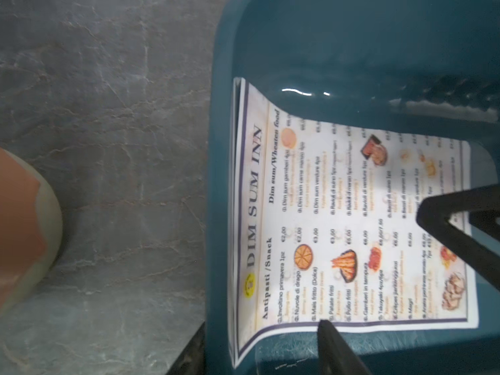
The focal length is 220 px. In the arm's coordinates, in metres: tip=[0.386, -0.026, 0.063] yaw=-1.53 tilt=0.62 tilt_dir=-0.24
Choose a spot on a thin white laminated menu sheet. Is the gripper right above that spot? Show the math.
Thin white laminated menu sheet: at (336, 256)
Spot straight below the gripper: (255, 302)
Error right in the image ≈ 0.056 m
Error up in the image ≈ 0.023 m
Image right, in the arm's axes = (cos(yaw), sin(yaw)) = (cos(-1.53), sin(-1.53)) = (0.041, -0.999)
Image up, in the arm's axes = (-sin(yaw), cos(yaw)) = (0.999, 0.041)
Move = error right · image right + error up · image up = 0.056 · (0.041, -0.999) + 0.023 · (0.999, 0.041) = (0.025, -0.055) m
New position = tip + move = (0.386, -0.026) + (0.025, -0.055) = (0.411, -0.081) m
Distance to move = √(0.025² + (-0.055)²) = 0.060 m
Lined up (within 0.02 m)? 0.060 ≥ 0.02, so no
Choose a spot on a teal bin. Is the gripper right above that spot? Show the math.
Teal bin: at (473, 71)
Spot straight below the gripper: (255, 302)
Error right in the image ≈ 0.133 m
Error up in the image ≈ 0.132 m
Image right, in the arm's axes = (cos(yaw), sin(yaw)) = (cos(-1.53), sin(-1.53)) = (0.041, -0.999)
Image up, in the arm's axes = (-sin(yaw), cos(yaw)) = (0.999, 0.041)
Move = error right · image right + error up · image up = 0.133 · (0.041, -0.999) + 0.132 · (0.999, 0.041) = (0.137, -0.127) m
New position = tip + move = (0.386, -0.026) + (0.137, -0.127) = (0.523, -0.153) m
Distance to move = √(0.137² + (-0.127)²) = 0.187 m
Lined up (within 0.02 m)? 0.187 ≥ 0.02, so no
